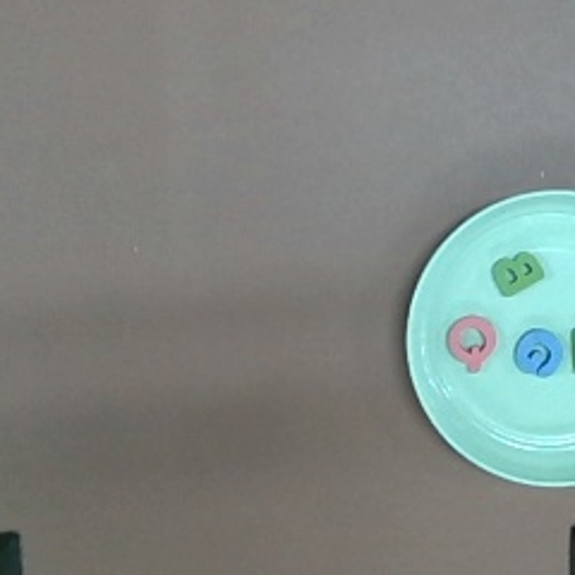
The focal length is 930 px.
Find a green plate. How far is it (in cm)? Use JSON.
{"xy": [557, 336], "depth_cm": 62.8}
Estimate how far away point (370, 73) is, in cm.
63.3
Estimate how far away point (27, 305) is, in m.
0.644
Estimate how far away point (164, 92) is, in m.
0.637
